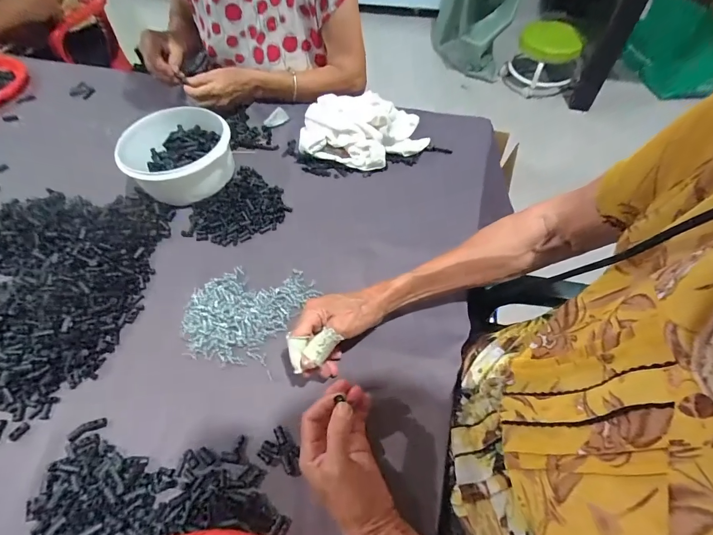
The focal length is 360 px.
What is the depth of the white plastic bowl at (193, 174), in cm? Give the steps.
Edges: (114, 157), (233, 157)
Physical size: about 19.1 cm
Apparent size = 233 - 114 = 119 px
Depth = focal length * physical size / apparent size = 360 * 19.1 / 119 = 57.8 cm
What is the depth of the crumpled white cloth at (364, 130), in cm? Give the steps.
Edges: (306, 109), (429, 144)
Physical size: about 21.7 cm
Apparent size = sqrt((429 - 306)^2 + (144 - 109)^2) = 128 px
Depth = focal length * physical size / apparent size = 360 * 21.7 / 128 = 61.0 cm
